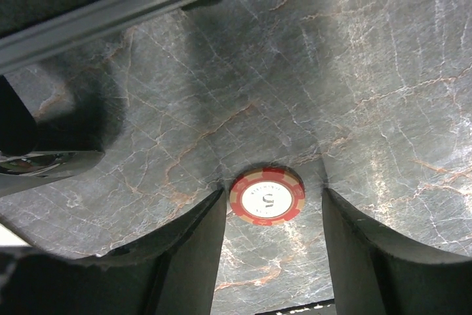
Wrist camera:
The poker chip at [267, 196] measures 4 centimeters across.
